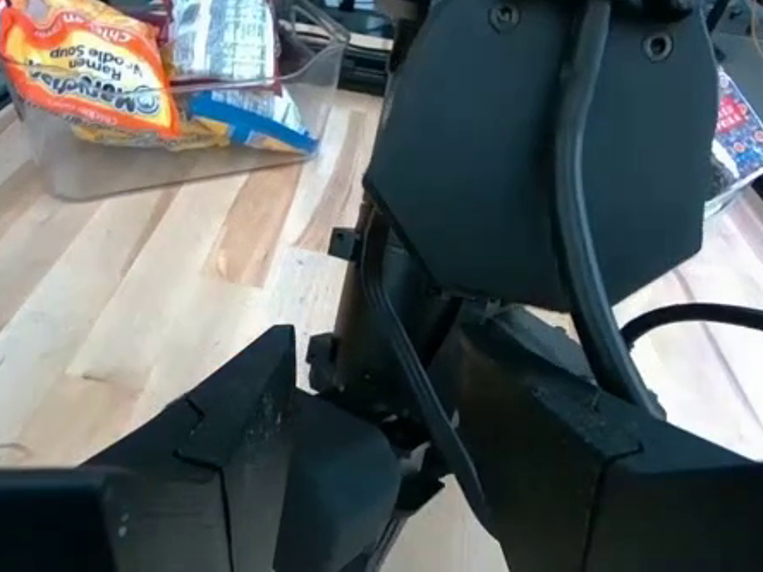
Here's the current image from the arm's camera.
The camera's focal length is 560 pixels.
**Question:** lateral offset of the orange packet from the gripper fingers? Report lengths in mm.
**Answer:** 187 mm left.

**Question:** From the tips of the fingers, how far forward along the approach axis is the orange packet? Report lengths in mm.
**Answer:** 313 mm.

